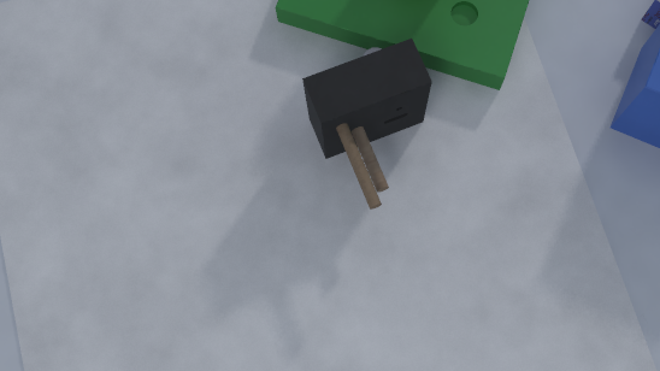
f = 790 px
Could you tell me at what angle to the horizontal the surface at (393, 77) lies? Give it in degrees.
0 degrees
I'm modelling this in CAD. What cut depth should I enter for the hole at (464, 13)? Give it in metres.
0.005 meters
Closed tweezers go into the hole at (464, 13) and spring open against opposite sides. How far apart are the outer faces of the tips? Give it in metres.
0.019 meters
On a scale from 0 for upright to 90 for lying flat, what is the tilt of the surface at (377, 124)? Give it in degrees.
0 degrees
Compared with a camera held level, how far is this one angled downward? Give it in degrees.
73 degrees
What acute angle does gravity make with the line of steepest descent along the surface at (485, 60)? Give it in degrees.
90 degrees
